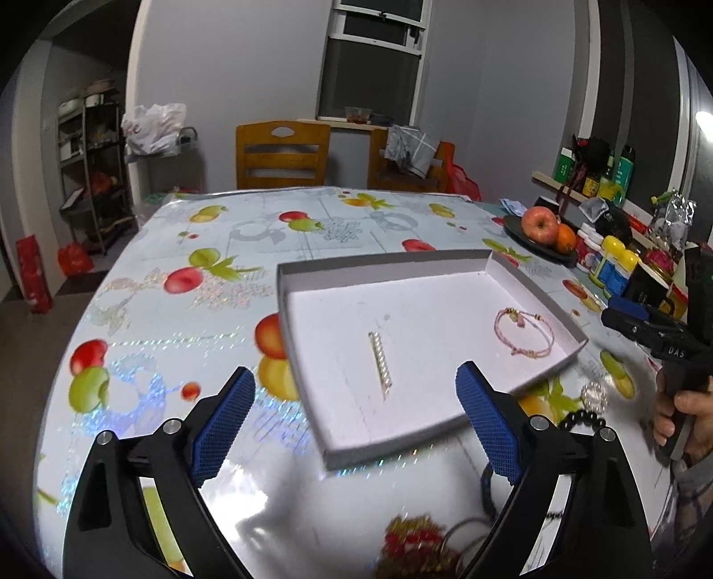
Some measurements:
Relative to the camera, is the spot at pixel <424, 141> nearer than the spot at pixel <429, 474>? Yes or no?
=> No.
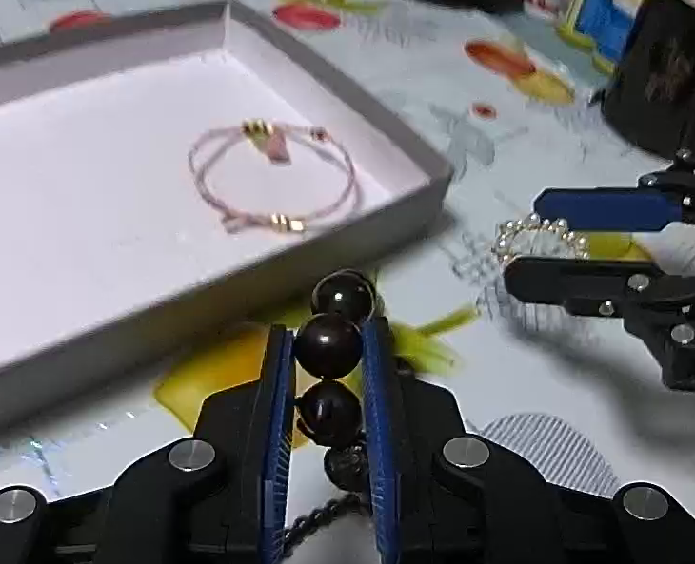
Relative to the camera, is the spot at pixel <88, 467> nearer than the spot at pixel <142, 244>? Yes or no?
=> Yes.
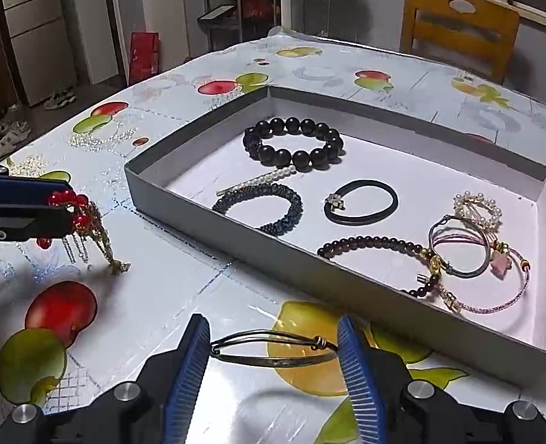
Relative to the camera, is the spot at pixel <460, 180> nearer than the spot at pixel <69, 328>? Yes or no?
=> No.
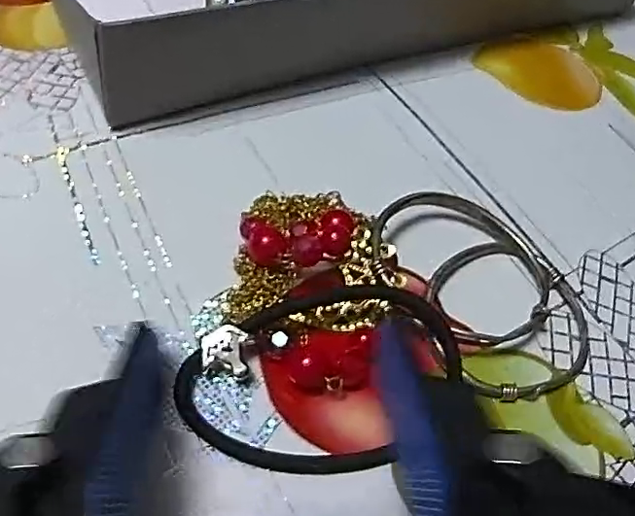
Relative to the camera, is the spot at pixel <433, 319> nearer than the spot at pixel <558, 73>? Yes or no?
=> Yes.
